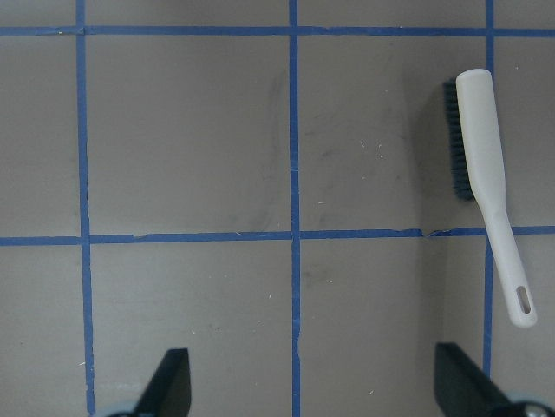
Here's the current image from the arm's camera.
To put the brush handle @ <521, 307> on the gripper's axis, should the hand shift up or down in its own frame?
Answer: Down
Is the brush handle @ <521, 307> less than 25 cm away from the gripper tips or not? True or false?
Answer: False
